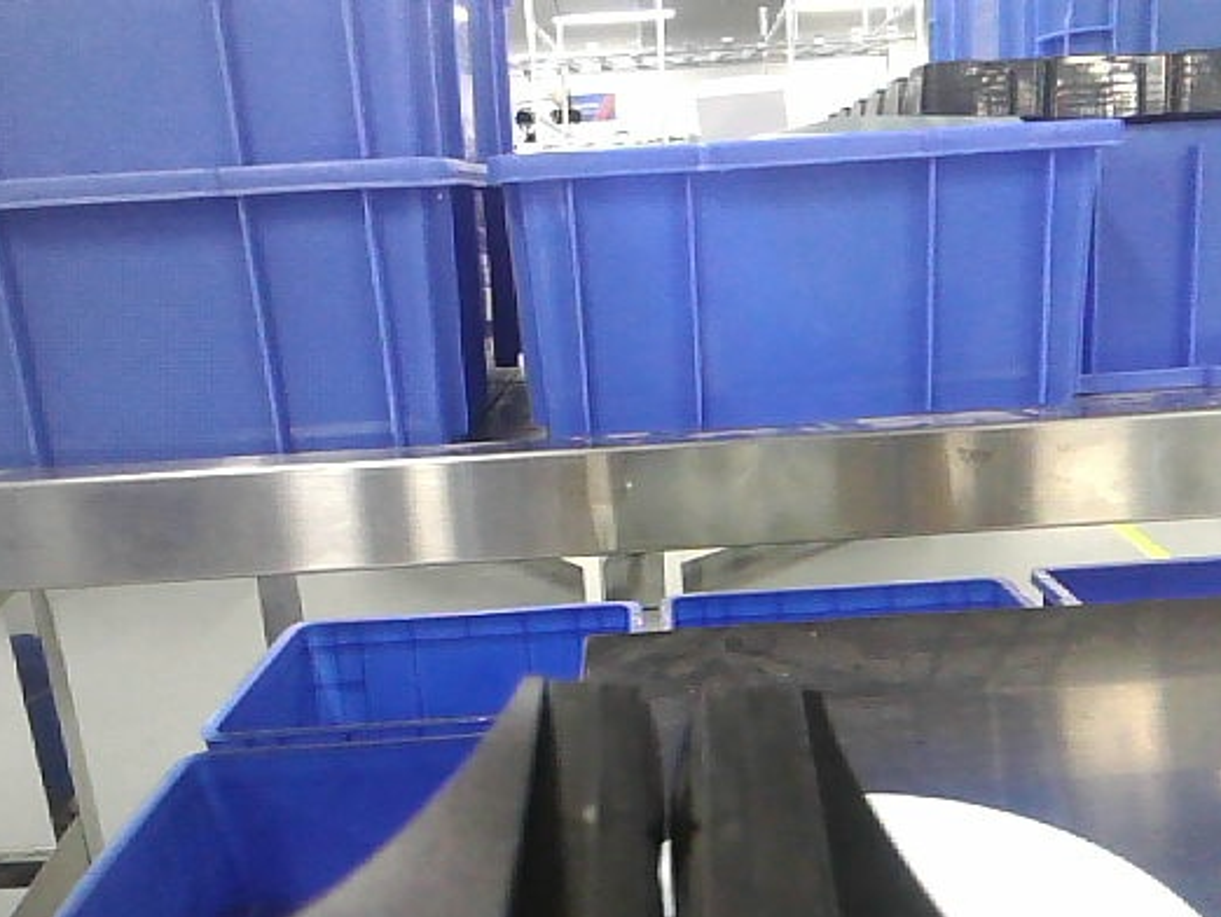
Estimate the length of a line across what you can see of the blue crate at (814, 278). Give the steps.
True size ~ 32.5 cm
Endpoints: (520, 299), (1085, 260)
Apparent size = sqrt((1085 - 520)**2 + (299 - 260)**2) = 566 px
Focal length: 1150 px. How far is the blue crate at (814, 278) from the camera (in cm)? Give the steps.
Distance = focal length * true size / apparent size = 1150 * 32.5 / 566 = 66.0 cm
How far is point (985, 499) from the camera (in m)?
0.628
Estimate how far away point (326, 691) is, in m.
1.614
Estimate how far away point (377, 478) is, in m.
0.631
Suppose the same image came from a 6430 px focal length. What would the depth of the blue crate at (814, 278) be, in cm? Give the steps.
Distance = focal length * true size / apparent size = 6430 * 32.5 / 566 = 369.2 cm
